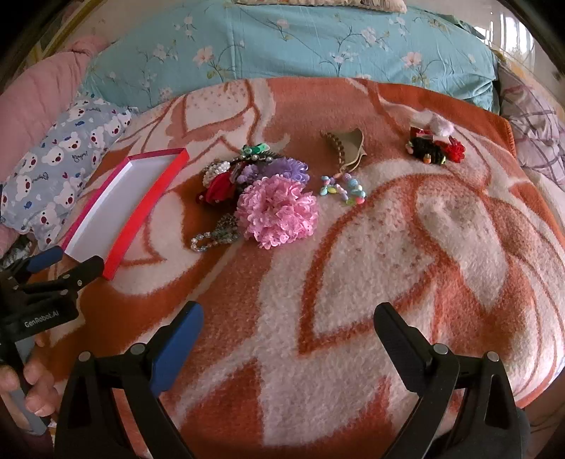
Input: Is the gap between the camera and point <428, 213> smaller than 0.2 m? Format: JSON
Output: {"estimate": false}
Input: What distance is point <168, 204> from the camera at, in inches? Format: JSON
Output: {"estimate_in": 12.8}
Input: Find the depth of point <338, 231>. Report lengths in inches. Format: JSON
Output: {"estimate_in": 9.2}
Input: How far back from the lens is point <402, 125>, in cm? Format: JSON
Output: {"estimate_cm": 34.9}
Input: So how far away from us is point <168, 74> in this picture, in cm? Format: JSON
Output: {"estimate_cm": 43.1}
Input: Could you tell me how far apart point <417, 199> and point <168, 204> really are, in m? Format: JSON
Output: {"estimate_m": 0.382}
